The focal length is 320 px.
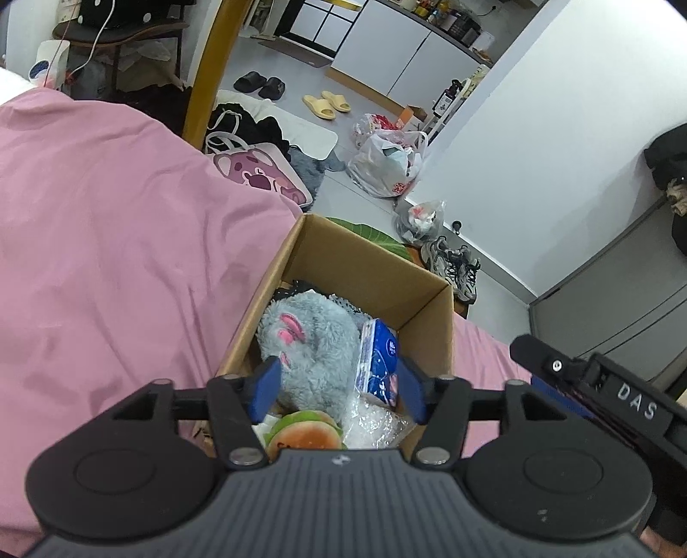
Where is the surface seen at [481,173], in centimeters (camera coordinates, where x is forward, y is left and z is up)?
(114.4, -57.7, 46.1)

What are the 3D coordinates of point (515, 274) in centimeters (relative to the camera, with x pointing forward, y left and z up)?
(143.3, -88.8, 6.1)

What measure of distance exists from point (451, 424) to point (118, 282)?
11.39 inches

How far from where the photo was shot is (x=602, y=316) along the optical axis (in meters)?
1.021

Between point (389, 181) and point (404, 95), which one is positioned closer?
point (389, 181)

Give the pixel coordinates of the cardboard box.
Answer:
(361,266)

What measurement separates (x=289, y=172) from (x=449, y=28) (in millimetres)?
1911

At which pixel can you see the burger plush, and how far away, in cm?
(307, 434), 19.7 cm

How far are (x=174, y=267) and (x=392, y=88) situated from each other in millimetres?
2294

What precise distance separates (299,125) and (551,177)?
1156 mm

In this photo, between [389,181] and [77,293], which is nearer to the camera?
[77,293]

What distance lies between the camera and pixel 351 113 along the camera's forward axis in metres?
1.739

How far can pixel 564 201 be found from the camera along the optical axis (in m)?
1.076

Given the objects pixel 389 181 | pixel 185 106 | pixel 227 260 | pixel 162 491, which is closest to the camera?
pixel 162 491

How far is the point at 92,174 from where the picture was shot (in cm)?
27.1

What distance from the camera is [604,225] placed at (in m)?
1.059

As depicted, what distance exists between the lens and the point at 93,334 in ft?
0.683

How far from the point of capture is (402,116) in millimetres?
1555

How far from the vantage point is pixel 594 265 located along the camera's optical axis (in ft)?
3.823

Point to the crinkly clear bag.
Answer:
[374, 423]
